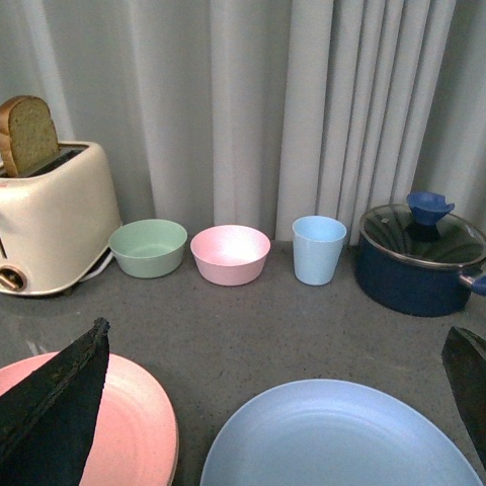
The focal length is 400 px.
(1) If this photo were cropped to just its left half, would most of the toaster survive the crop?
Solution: Yes
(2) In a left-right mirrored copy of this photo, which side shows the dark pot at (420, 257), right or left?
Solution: Left
